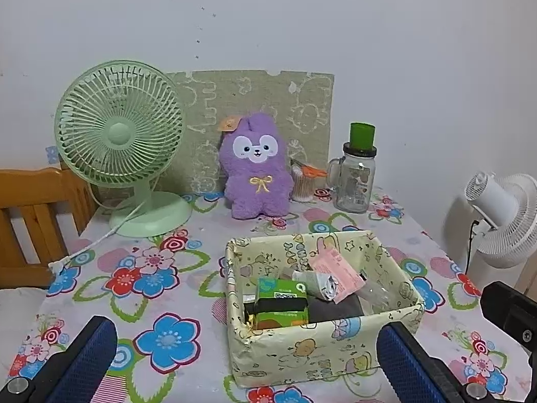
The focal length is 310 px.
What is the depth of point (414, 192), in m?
0.804
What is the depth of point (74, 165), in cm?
46.0
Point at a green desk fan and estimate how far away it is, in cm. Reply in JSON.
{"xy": [117, 121], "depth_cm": 42.5}
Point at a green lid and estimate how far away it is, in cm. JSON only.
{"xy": [362, 133], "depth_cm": 57.7}
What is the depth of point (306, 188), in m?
0.686
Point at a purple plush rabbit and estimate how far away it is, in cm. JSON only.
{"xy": [254, 152], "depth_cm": 61.3}
